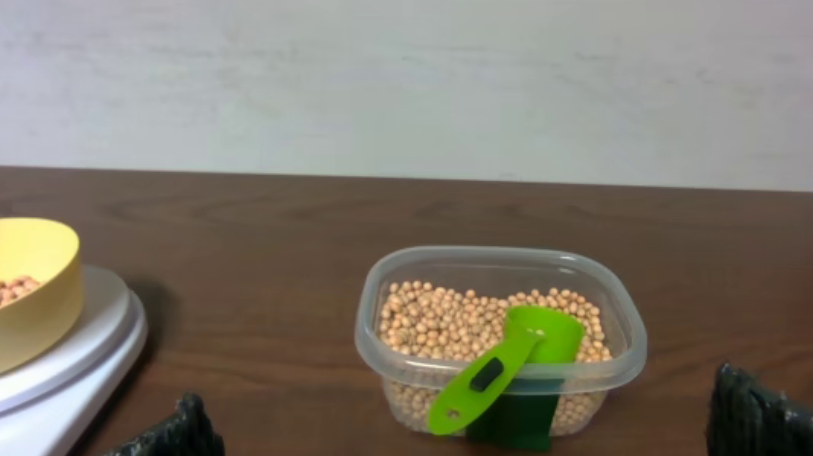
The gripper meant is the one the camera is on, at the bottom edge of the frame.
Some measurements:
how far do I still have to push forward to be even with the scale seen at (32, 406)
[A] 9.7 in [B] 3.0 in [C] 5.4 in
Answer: C
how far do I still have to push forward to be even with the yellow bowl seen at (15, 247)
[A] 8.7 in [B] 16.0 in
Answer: A
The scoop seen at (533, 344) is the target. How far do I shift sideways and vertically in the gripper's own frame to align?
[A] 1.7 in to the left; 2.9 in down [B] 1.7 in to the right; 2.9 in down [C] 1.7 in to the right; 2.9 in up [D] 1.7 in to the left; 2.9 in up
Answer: B
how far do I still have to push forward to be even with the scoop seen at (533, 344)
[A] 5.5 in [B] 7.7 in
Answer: A
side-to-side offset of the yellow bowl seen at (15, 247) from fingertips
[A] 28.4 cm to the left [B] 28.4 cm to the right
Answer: A
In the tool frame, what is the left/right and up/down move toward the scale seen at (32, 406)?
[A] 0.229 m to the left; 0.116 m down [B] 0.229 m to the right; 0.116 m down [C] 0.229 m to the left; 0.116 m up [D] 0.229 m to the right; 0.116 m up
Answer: A
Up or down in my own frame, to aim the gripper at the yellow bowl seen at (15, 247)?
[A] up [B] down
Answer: B
